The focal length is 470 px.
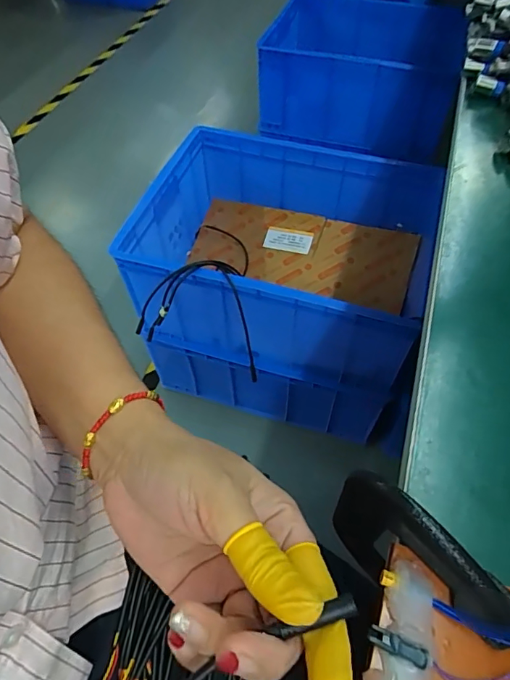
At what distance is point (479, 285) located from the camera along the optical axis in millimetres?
362

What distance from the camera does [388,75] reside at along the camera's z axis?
3.742 feet

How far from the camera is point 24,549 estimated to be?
0.690 feet

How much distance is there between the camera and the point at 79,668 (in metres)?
0.31

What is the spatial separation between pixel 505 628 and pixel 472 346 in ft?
0.57

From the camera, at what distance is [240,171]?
102.8 cm

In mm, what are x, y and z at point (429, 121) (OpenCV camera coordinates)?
(425, -531, 1141)

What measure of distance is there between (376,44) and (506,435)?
1489 mm

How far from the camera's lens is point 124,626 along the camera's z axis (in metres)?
0.34

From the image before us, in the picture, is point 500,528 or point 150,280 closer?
point 500,528

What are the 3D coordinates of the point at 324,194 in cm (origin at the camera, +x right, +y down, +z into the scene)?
(15.0, -31.5, 101.7)

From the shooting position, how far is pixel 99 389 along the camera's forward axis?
283 millimetres

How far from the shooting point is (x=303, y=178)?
1.00 metres

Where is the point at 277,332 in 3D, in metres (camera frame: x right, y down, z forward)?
(0.039, -0.013, 0.832)

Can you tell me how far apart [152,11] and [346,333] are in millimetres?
2322

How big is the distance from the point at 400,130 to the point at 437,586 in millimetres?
1198

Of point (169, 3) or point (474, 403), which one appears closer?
point (474, 403)

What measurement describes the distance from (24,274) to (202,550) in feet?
0.71

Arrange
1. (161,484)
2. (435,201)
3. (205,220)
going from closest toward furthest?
1. (161,484)
2. (435,201)
3. (205,220)

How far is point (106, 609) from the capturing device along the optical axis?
0.34 meters

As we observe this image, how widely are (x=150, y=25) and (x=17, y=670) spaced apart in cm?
275.3

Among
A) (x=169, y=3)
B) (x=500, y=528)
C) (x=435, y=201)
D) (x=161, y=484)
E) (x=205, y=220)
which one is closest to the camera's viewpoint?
(x=161, y=484)

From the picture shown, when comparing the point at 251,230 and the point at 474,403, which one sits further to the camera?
the point at 251,230
